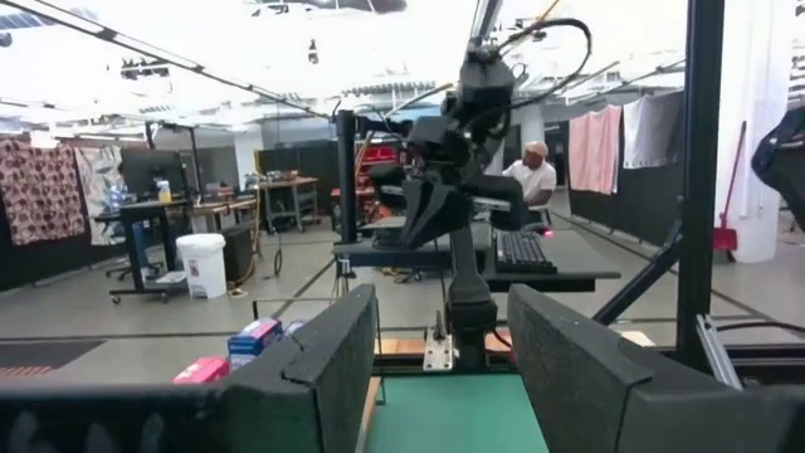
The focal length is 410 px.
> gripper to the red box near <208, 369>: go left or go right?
To reach the red box near <208, 369>, the hand has to go left.
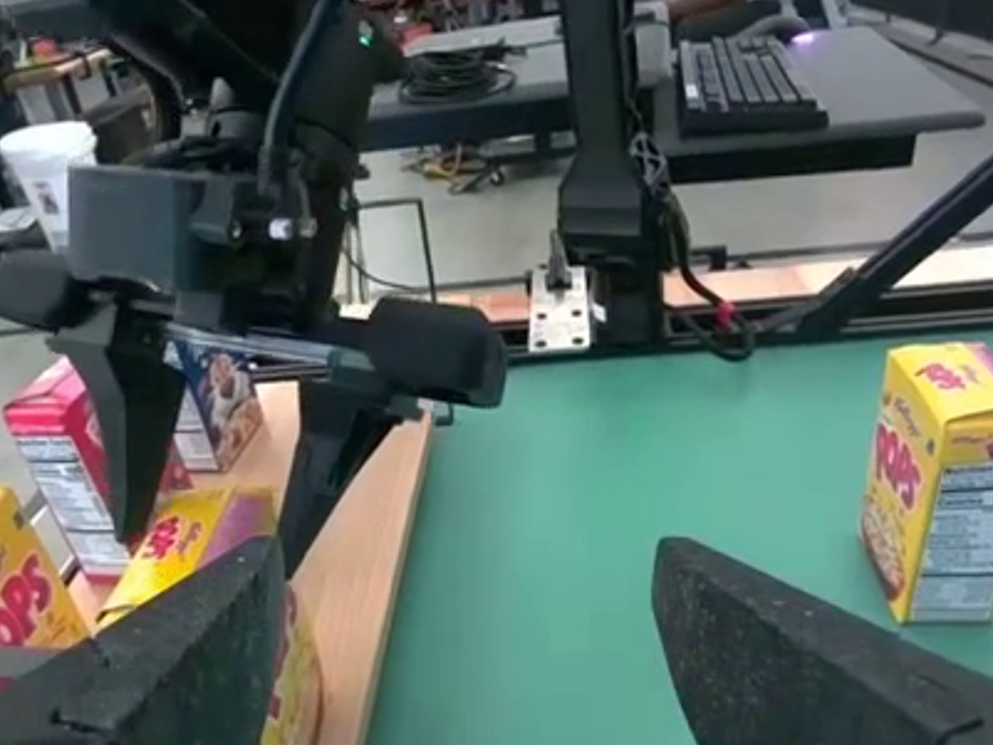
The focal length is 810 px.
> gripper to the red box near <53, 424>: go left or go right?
To reach the red box near <53, 424>, the hand has to go left.
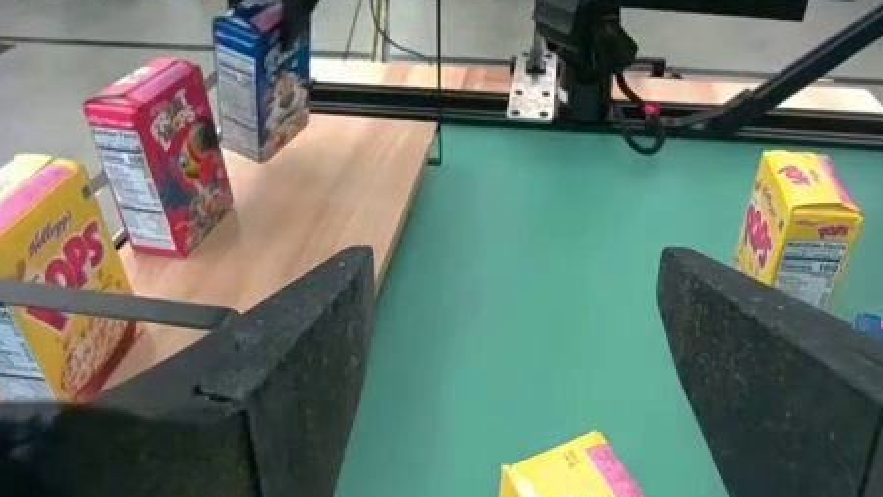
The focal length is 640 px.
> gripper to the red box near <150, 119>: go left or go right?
To reach the red box near <150, 119>, the hand has to go left.
